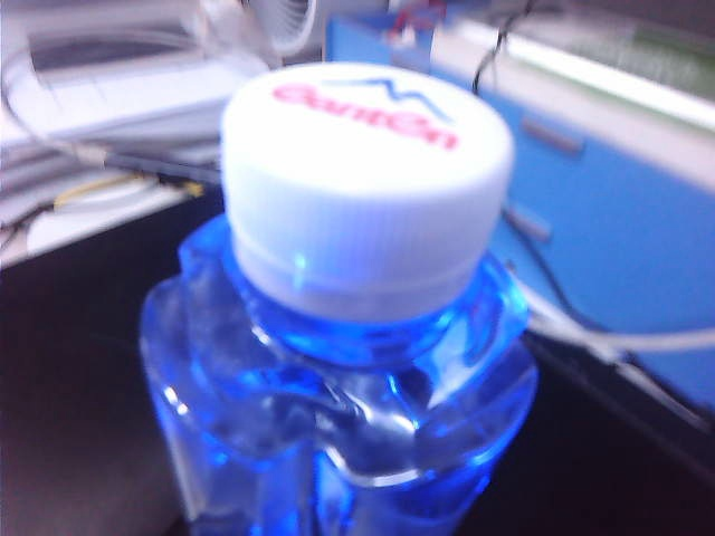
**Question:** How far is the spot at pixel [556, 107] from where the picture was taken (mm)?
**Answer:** The camera is separated from the spot at pixel [556, 107] by 280 millimeters.

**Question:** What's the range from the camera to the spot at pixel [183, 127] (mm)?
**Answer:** The distance between the camera and the spot at pixel [183, 127] comes out to 494 millimeters.

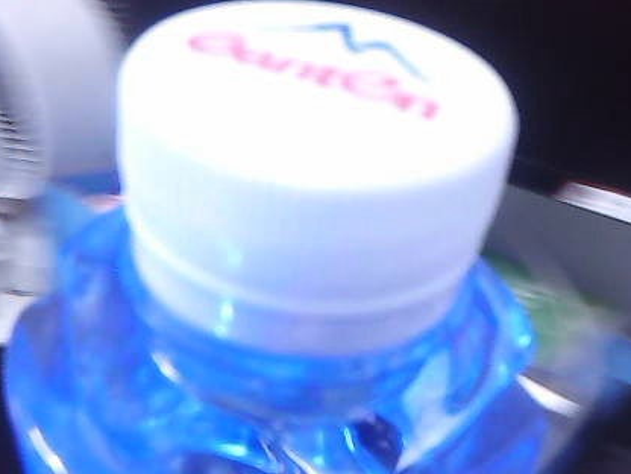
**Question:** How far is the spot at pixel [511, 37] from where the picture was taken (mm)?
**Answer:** The camera is separated from the spot at pixel [511, 37] by 348 millimeters.

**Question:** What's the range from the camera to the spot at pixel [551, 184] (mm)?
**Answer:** The distance between the camera and the spot at pixel [551, 184] comes out to 356 millimeters.

